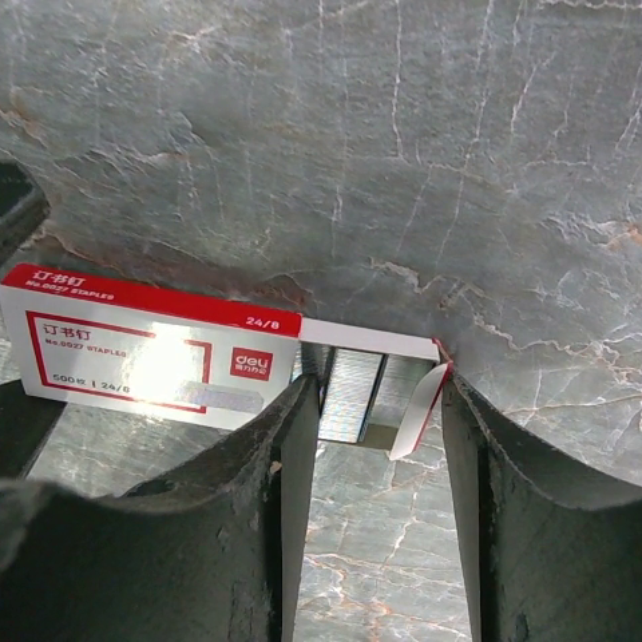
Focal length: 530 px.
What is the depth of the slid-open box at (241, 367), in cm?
13.3
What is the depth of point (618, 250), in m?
0.127
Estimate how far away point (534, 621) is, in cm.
7.0
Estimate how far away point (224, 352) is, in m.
0.131
